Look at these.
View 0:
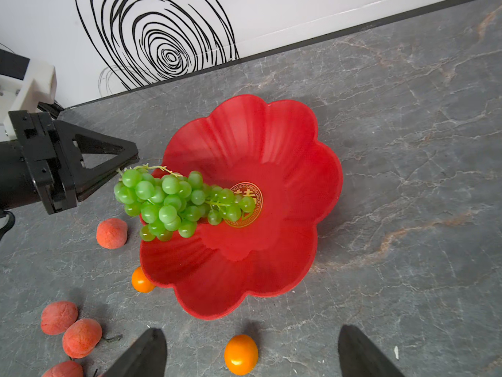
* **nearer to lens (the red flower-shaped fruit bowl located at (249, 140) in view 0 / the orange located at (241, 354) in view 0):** the orange
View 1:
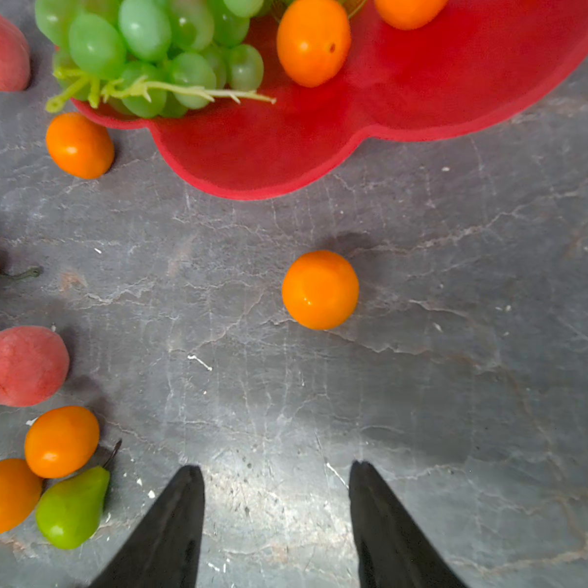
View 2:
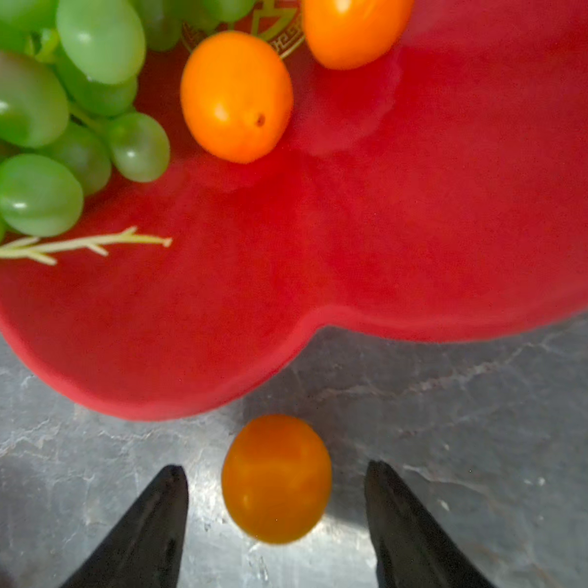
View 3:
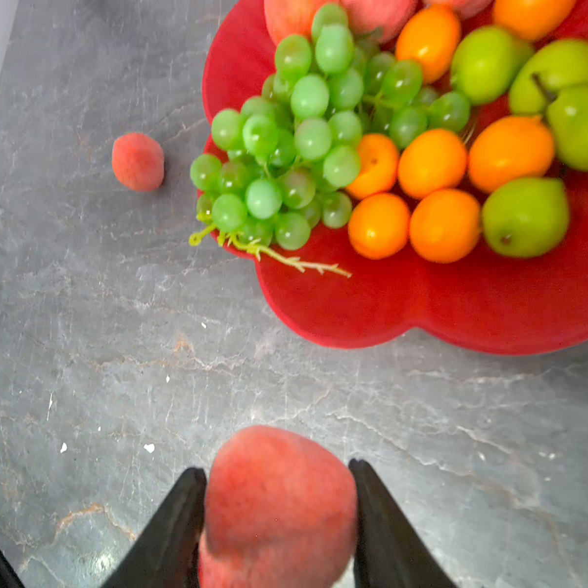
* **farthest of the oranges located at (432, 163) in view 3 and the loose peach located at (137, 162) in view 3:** the loose peach
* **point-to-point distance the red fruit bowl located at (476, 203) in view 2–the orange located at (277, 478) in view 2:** 7.8 cm
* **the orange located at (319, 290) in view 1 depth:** 13.2 cm
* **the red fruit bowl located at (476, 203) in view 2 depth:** 6.9 cm
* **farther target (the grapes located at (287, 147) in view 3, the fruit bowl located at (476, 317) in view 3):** the grapes
